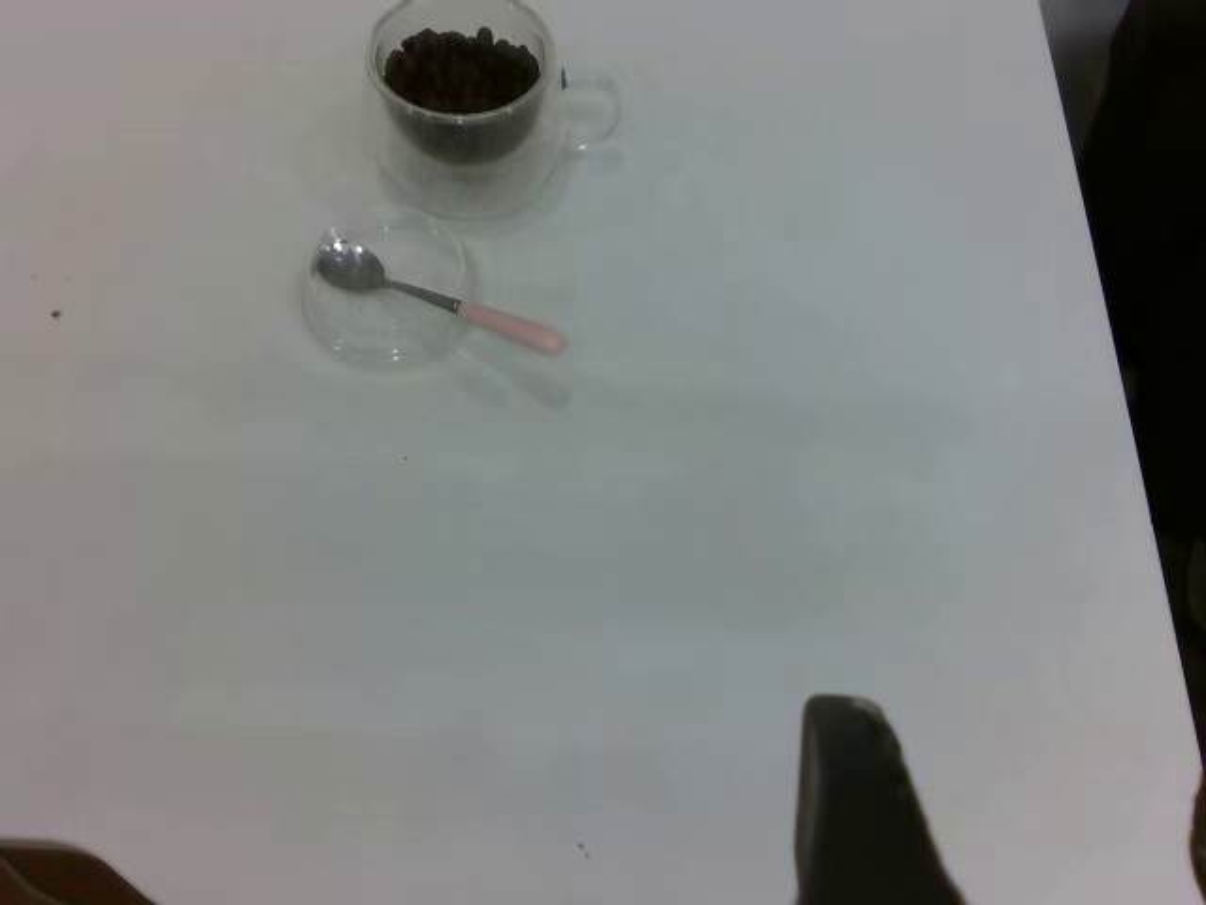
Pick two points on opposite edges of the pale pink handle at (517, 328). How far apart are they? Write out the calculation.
Physical size ≈ 5.4 cm
Edges: (458, 309), (563, 344)
Apparent size = sqrt((563 - 458)^2 + (344 - 309)^2) = 111 px
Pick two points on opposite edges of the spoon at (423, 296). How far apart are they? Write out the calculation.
Physical size ≈ 12.9 cm
Edges: (318, 254), (560, 351)
Apparent size = sqrt((560 - 318)^2 + (351 - 254)^2) = 261 px
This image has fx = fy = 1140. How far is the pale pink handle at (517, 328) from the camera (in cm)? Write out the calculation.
Distance from the camera = focal length * physical size / apparent size = 1140 * 5.4 / 111 = 55.5 cm
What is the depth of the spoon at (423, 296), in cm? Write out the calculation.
Distance from the camera = focal length * physical size / apparent size = 1140 * 12.9 / 261 = 56.3 cm
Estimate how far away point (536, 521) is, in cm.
50.2
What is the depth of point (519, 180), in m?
0.59
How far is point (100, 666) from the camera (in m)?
0.46
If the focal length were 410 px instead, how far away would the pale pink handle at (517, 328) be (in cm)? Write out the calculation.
Distance from the camera = focal length * physical size / apparent size = 410 * 5.4 / 111 = 19.9 cm
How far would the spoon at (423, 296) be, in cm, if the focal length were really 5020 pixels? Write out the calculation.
Distance from the camera = focal length * physical size / apparent size = 5020 * 12.9 / 261 = 248.1 cm
